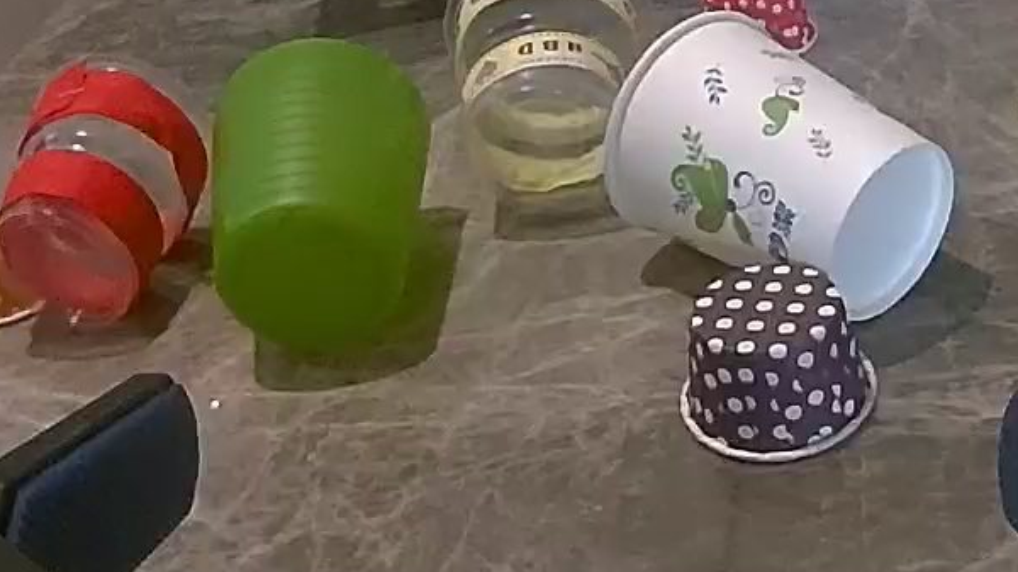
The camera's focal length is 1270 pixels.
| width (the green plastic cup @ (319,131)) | 6.2 cm |
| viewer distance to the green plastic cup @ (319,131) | 36.9 cm |
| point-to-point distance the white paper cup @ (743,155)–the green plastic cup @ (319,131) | 12.7 cm |
